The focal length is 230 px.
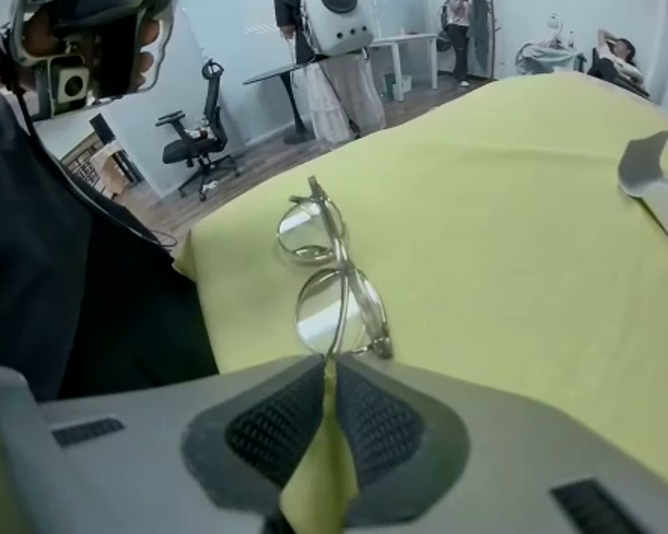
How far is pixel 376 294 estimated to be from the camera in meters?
0.138

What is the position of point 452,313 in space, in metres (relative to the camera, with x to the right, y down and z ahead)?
(0.068, 0.028, 0.123)

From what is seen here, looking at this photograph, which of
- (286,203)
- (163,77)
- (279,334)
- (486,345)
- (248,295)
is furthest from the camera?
(163,77)

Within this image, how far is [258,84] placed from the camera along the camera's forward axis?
5.908 feet

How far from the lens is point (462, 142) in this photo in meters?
0.217

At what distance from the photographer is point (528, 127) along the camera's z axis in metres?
0.216

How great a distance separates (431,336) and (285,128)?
2.710 m

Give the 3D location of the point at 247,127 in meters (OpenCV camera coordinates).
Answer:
(-0.922, -1.468, 2.032)

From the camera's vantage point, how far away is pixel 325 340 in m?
0.138

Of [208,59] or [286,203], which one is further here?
[208,59]

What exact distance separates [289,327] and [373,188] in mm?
140

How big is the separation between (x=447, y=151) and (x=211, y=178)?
7.247 ft

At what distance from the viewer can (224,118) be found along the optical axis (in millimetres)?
1864

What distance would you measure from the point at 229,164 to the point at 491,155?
2289 millimetres

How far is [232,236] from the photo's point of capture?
0.658ft

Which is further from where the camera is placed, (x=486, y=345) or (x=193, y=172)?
(x=193, y=172)

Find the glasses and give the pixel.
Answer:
(328, 282)

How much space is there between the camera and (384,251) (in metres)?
0.156
